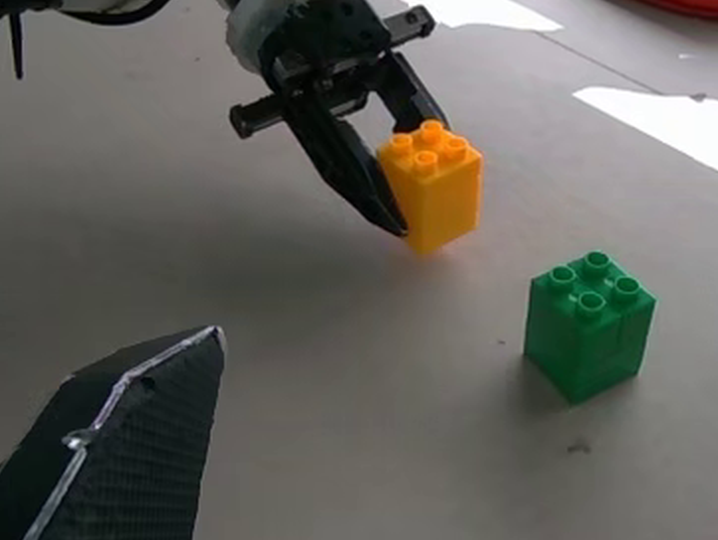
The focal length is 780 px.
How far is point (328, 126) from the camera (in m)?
0.30
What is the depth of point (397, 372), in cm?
27.9
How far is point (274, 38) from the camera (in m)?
0.30
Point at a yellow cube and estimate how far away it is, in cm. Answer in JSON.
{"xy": [431, 183], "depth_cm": 29.5}
